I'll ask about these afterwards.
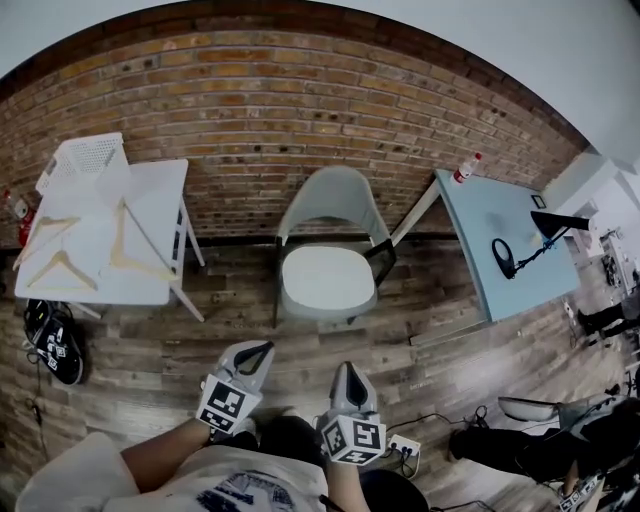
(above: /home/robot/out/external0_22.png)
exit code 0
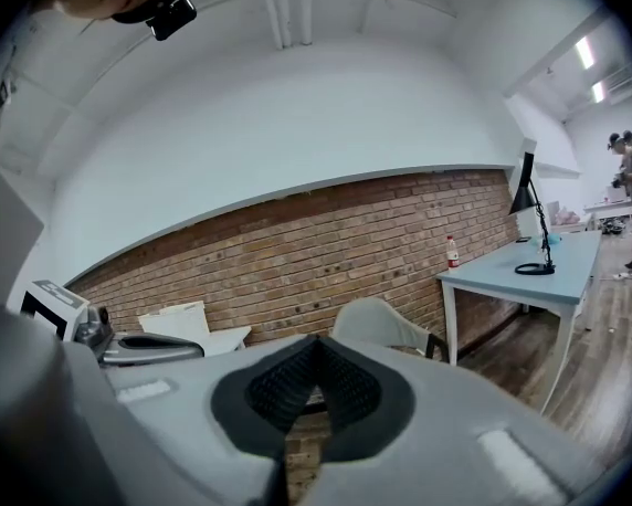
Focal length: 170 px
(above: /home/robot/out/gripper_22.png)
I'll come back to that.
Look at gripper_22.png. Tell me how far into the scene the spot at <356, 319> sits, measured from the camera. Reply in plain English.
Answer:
That's 0.771 metres.
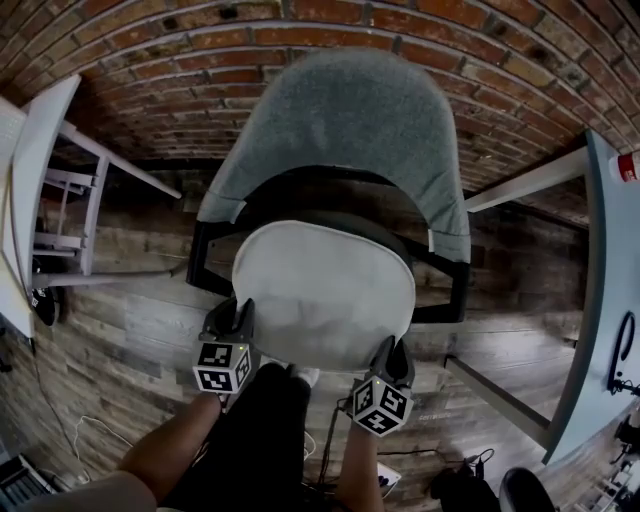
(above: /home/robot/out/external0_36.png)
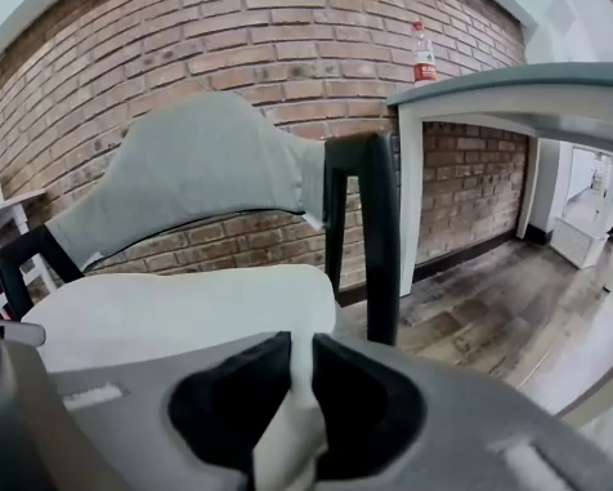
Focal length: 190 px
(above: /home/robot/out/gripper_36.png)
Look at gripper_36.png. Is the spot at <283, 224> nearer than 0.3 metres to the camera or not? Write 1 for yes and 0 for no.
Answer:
0
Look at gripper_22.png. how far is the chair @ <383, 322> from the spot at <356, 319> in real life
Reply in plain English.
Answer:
It comes to 0.138 metres.
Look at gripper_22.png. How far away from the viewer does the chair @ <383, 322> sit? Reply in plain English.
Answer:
I'd say 0.752 metres.
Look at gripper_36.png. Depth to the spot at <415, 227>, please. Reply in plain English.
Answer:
About 0.640 metres from the camera.
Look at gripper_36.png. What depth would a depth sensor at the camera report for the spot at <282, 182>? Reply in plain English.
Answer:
It's 0.308 metres away.
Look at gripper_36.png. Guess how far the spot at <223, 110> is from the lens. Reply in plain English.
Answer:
It's 0.309 metres away.
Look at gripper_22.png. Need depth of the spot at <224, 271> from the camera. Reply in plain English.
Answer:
Estimated at 0.899 metres.
